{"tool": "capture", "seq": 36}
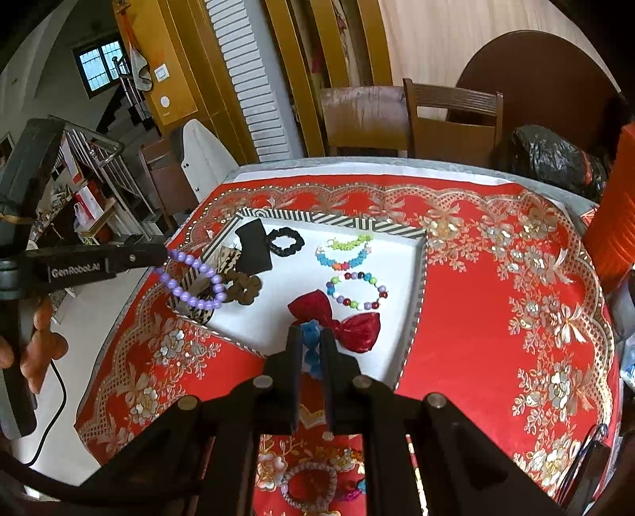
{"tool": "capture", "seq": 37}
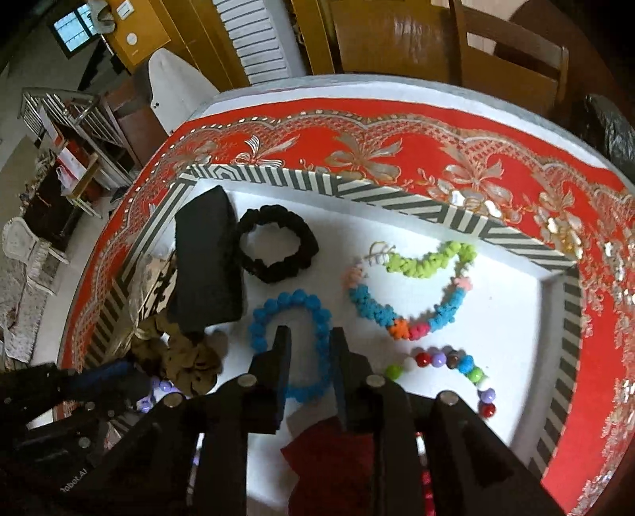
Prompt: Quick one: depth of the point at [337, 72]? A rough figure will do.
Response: Its depth is about 0.64 m.

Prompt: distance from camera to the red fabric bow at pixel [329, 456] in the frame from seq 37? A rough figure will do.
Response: It's roughly 0.09 m from the lens.

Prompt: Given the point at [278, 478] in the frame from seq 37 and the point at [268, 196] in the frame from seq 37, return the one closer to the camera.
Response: That's the point at [278, 478] in the frame from seq 37.

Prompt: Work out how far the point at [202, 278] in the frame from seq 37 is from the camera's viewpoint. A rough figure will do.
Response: Approximately 0.15 m.

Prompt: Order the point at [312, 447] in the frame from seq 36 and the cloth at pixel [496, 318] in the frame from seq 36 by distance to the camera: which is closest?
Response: The point at [312, 447] in the frame from seq 36, I think.

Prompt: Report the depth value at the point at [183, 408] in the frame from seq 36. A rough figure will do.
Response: Depth: 0.06 m.

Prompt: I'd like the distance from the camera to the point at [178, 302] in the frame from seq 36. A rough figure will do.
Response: It's about 0.34 m away.

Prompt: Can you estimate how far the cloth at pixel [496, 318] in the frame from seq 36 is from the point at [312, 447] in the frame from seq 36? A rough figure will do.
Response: My estimate is 0.27 m.

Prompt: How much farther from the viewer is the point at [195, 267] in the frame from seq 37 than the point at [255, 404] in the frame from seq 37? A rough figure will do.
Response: The gap is 0.08 m.

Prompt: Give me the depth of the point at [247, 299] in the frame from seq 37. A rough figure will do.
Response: Maybe 0.16 m.

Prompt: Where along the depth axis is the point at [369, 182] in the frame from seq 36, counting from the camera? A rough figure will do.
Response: It's roughly 0.47 m from the lens.

